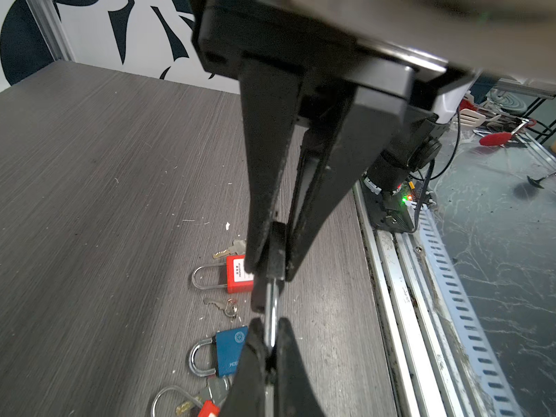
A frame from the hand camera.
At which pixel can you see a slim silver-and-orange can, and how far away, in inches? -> not in this picture
Let me know the depth of the silver bar seen at (273, 312). Answer in inches. -> 3.4
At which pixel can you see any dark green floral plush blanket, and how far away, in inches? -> not in view
